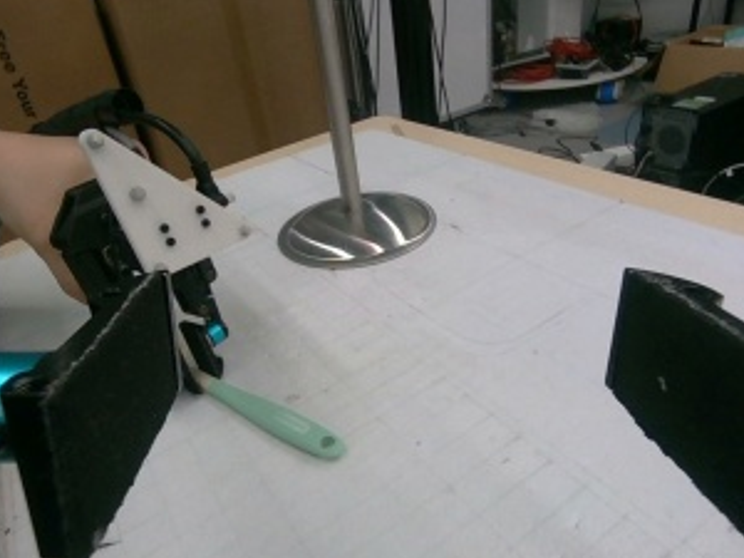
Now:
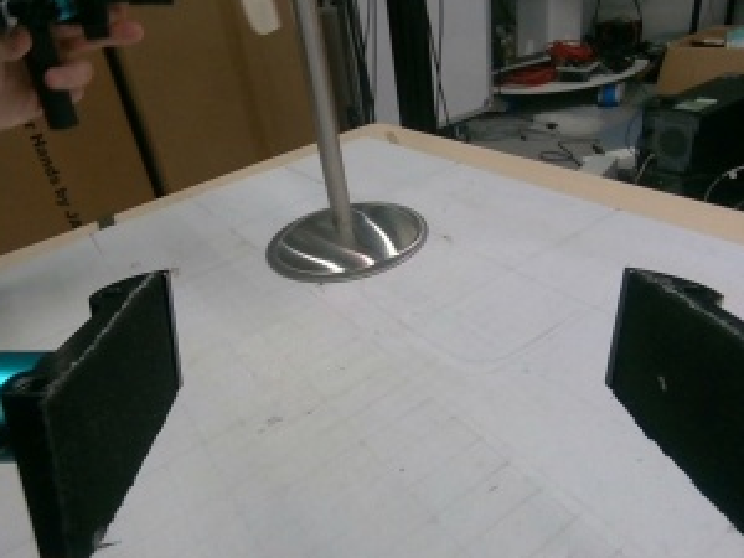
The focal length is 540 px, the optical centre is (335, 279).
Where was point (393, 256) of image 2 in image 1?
[402, 244]
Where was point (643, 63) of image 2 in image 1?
[642, 61]
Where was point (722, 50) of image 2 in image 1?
[721, 50]
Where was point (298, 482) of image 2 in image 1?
[318, 455]
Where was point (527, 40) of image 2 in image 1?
[527, 37]
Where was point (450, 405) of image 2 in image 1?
[462, 384]
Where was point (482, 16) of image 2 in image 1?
[483, 11]
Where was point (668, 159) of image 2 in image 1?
[666, 157]
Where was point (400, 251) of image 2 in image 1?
[410, 239]
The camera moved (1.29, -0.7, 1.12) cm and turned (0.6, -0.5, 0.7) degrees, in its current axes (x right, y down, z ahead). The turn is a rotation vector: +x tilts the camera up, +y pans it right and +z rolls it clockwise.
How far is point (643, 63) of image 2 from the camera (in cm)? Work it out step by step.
In image 1: (642, 61)
Lens distortion: small
With the camera's turn undone = (642, 61) rotated by (-0.6, 0.5, -0.7) degrees = (644, 63)
Parallax in x = 644 − 643 = 1 px, too small to triangulate
Depth by eye ≈ 272.9 cm
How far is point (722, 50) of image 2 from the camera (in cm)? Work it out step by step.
In image 1: (721, 50)
Lens distortion: small
With the camera's turn undone = (721, 50) rotated by (-0.6, 0.5, -0.7) degrees = (724, 51)
Parallax in x = 724 − 722 = 2 px, too small to triangulate
Depth by eye ≈ 211.7 cm
